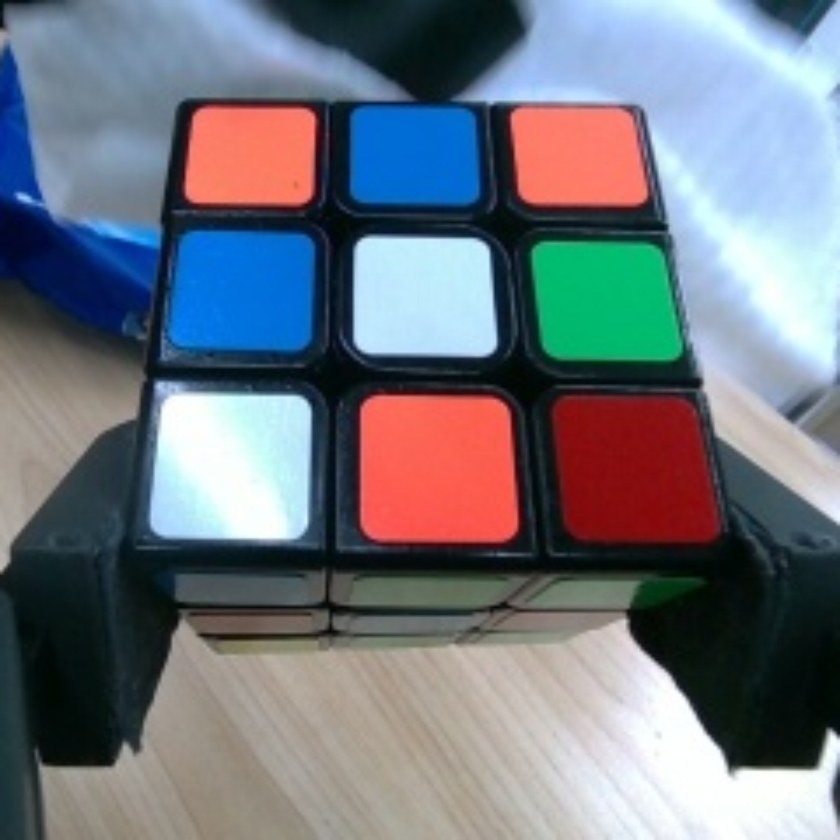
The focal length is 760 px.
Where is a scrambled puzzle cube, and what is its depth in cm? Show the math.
Position in the image: (428, 481)
Endpoints: (148, 376), (698, 376)
Span in the image = 698 - 148 = 550 px
True span ≈ 5.6 cm
Distance from the camera = focal length × true span / span in the image = 760 × 5.6 / 550 = 7.7 cm
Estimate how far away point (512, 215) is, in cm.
8.4
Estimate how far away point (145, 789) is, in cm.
16.1
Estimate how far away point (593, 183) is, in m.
0.09
